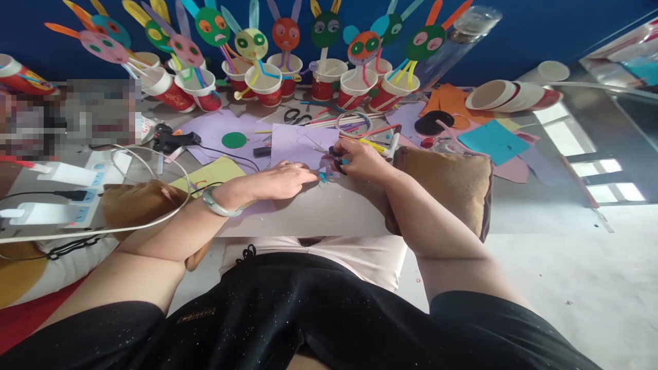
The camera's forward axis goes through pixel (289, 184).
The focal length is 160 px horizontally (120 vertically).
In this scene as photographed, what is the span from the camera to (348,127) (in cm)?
39.1

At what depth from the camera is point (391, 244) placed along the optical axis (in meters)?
0.470

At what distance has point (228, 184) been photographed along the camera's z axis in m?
0.229

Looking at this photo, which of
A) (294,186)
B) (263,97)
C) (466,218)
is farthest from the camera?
(263,97)

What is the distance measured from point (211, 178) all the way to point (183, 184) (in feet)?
0.188

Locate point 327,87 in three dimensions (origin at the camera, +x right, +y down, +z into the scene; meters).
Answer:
(0.083, -0.283, 0.358)

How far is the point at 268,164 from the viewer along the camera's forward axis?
346mm

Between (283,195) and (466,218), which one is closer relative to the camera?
(283,195)

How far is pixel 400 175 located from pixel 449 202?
0.424ft

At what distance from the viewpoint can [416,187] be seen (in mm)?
262

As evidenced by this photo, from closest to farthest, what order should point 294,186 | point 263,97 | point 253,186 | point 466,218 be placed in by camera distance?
point 253,186 < point 294,186 < point 466,218 < point 263,97

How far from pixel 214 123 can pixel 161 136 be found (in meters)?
0.114

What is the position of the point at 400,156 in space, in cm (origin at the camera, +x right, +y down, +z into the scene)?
(23.5, -8.0, 34.9)

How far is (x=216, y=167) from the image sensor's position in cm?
33.9

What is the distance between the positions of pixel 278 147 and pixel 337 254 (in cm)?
38.5

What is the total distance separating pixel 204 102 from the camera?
0.349 meters

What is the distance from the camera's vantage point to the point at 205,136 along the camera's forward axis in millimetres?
366

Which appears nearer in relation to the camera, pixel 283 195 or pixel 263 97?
pixel 283 195

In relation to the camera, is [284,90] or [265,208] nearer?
[265,208]

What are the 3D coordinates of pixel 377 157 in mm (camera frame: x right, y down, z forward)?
(147, -60, 275)

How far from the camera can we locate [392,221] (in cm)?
30.8

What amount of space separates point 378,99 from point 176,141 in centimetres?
47.1

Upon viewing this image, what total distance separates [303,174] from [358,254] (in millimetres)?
362
